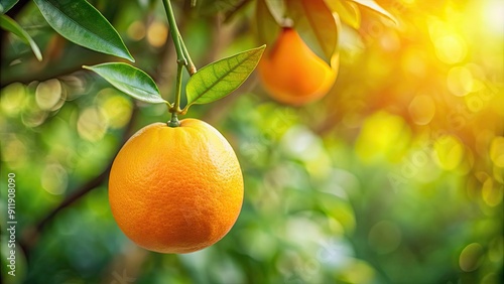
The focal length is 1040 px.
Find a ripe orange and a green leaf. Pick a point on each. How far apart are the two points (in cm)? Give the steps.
Ripe orange: at (175, 187), depth ≈ 57.6 cm
Green leaf: at (130, 81), depth ≈ 57.1 cm
Gap across the image ≈ 6.4 cm
Depth gap = 57.6 - 57.1 = 0.5 cm
Distance = √(gap across the image² + depth gap²) = √(6.4² + 0.5²) = 6.4 cm
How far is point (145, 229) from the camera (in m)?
0.582
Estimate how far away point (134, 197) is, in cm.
58.3
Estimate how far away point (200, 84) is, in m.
0.581
